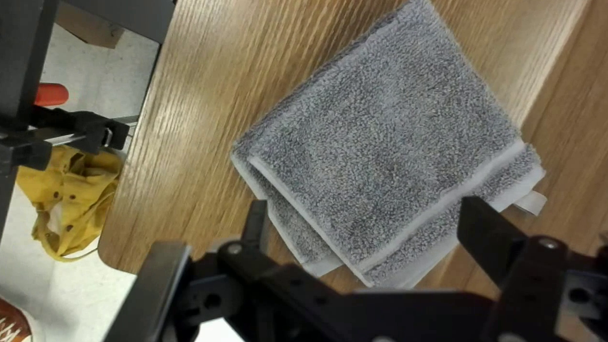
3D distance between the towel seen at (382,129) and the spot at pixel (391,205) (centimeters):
5
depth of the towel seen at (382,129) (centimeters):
24
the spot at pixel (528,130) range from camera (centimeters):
29
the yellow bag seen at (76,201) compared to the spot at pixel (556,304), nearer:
spot at pixel (556,304)
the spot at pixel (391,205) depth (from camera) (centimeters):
25
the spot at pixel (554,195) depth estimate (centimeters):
30
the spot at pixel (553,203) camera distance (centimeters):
30
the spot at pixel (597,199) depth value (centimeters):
31
